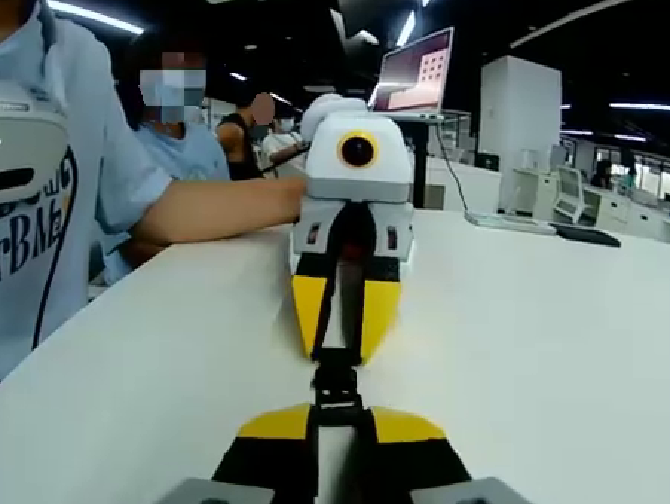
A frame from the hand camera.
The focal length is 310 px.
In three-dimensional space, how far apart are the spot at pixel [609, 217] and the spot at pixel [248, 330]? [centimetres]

301.9 centimetres

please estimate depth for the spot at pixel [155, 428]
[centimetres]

10.8 centimetres

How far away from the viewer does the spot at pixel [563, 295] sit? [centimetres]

23.3 centimetres

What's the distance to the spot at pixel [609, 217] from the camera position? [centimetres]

192.4 centimetres

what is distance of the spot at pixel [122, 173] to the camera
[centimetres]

28.8 centimetres

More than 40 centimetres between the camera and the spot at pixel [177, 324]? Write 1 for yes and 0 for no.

0

